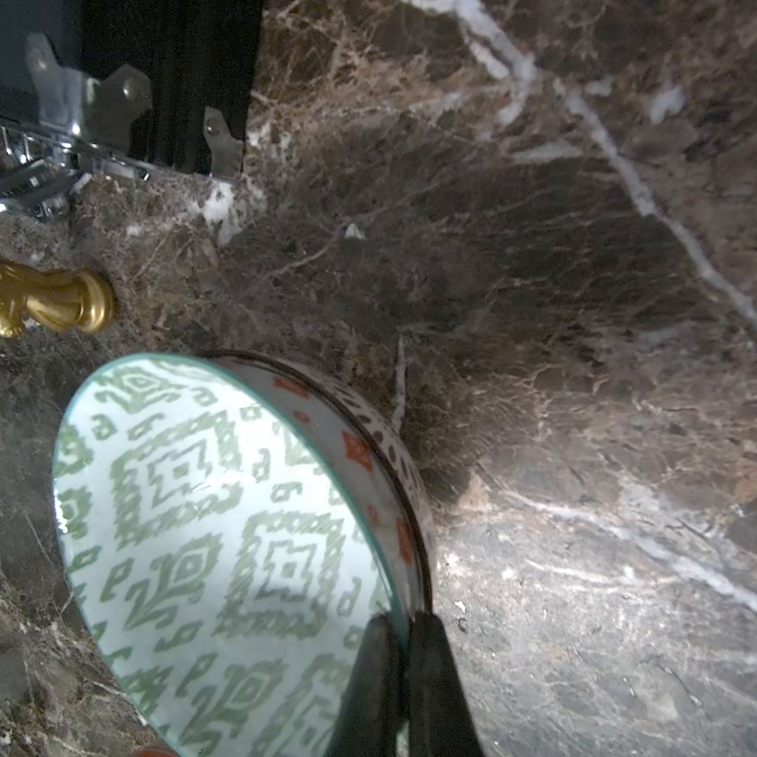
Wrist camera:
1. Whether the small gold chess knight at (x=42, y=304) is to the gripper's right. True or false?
false
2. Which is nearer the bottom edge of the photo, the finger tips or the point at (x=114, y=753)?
the point at (x=114, y=753)
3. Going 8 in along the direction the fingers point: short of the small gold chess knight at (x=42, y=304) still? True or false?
false
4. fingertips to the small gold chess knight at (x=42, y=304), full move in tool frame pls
left 6.3 in, up 1.4 in, forward 4.8 in
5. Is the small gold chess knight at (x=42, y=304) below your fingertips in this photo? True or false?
false
